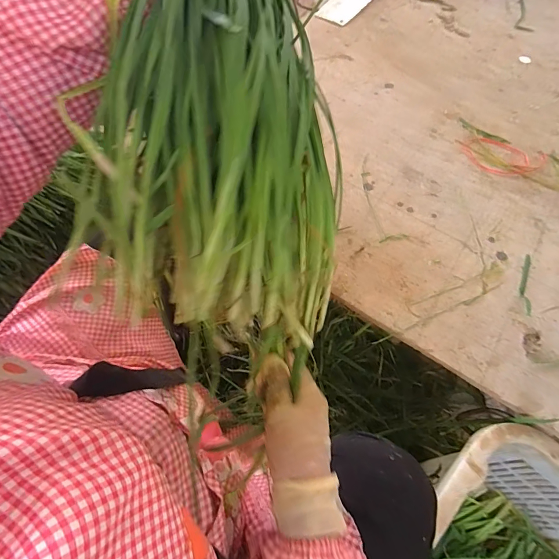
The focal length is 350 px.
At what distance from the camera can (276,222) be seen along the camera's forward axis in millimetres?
224

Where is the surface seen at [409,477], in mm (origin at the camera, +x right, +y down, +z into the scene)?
(131, 199, 365)

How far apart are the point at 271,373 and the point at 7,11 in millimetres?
311

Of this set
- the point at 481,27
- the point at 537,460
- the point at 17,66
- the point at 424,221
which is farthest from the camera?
the point at 481,27

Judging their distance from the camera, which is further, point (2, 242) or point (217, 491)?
point (2, 242)

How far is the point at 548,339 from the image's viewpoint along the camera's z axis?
0.50 meters

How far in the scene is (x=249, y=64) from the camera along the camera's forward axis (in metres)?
0.20

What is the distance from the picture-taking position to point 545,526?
1.824 feet

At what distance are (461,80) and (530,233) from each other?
437 millimetres

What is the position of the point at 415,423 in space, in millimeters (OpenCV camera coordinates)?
(278, 293, 742)

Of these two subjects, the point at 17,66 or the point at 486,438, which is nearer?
the point at 17,66

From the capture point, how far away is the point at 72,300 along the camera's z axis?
42.6cm

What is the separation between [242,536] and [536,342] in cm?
44.3

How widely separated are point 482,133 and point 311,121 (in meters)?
0.64

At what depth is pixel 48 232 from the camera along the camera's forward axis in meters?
0.71

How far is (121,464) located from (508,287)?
0.56 metres

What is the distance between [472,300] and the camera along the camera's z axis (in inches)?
20.74

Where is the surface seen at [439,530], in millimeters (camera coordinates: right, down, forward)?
(173, 270, 395)

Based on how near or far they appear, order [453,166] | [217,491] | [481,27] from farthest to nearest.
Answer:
[481,27] > [453,166] > [217,491]

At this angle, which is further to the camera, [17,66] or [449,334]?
[449,334]

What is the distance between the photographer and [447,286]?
21.15 inches

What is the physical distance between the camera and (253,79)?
0.670ft
